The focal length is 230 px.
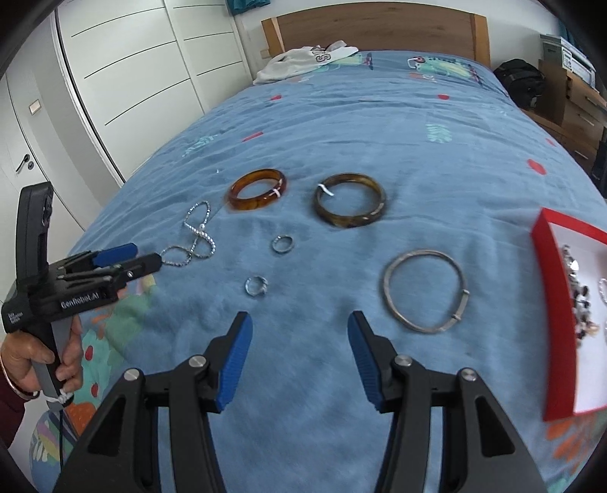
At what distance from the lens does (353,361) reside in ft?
0.461

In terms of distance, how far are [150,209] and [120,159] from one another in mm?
833

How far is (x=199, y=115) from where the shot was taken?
1162mm

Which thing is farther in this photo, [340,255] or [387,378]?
[340,255]

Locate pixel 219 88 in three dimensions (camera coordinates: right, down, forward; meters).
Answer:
(-0.556, -1.146, 1.232)

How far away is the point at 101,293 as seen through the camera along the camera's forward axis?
0.121 m

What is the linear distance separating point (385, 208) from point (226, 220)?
0.572 feet

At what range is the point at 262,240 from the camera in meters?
0.227

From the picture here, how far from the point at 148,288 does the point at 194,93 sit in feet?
4.624

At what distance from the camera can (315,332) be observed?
0.528 feet

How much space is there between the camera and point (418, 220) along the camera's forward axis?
0.195 meters

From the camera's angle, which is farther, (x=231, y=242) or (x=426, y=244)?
(x=231, y=242)

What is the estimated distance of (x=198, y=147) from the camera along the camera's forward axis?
0.478 meters

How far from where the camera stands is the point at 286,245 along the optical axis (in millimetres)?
217

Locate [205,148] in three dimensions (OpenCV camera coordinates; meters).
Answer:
(-0.210, -0.237, 0.449)

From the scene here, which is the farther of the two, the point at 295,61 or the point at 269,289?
the point at 295,61

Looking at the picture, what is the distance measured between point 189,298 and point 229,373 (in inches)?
5.95
